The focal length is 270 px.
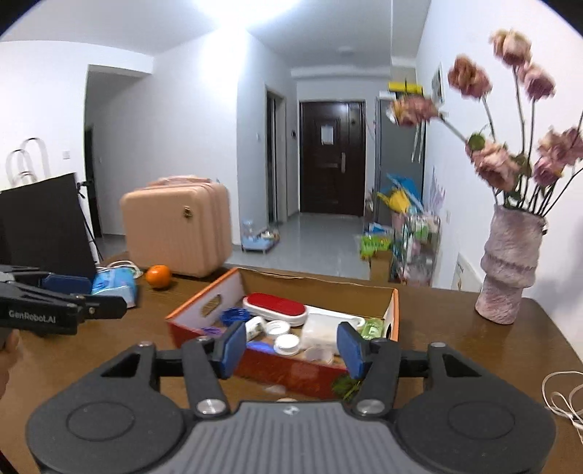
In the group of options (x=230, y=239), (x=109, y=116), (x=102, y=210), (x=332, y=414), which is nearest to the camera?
(x=332, y=414)

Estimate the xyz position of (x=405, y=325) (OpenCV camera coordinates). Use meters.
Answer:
(0.217, 0.123, 0.482)

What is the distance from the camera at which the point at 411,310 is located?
530mm

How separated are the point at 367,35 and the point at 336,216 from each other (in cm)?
318.0

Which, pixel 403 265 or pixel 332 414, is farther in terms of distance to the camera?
pixel 403 265

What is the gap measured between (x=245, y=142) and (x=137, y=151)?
5.241 ft

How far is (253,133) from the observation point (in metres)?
3.042

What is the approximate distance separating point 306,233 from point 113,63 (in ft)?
11.653

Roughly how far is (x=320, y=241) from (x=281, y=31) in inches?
111.30

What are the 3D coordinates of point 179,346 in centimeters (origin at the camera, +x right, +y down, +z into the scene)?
(-18.1, 13.6, 39.3)

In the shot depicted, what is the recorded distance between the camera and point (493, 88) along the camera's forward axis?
0.739 metres

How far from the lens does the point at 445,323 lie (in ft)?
1.557

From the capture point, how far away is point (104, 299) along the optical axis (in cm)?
18.2

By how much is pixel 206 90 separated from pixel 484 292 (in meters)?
3.194

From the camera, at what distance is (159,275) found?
611mm

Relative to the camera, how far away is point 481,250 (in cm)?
103.9

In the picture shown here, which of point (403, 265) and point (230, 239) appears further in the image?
point (403, 265)

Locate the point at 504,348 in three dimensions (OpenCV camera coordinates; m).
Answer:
(0.397, 0.163, 0.374)

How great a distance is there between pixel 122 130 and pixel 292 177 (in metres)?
2.923

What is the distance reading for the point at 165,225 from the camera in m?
0.635

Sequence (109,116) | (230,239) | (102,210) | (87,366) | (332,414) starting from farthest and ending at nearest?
(102,210) → (109,116) → (230,239) → (87,366) → (332,414)

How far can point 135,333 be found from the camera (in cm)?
45.0

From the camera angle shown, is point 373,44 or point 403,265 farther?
point 373,44
